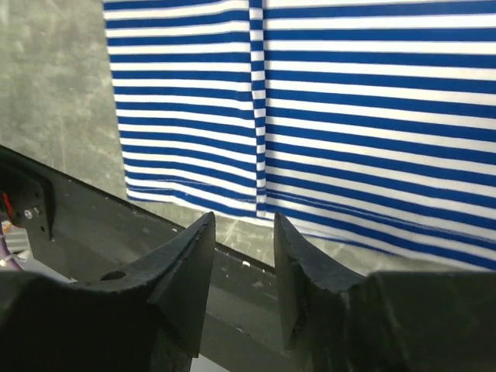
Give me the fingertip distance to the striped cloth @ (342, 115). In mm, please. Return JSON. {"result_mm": 73}
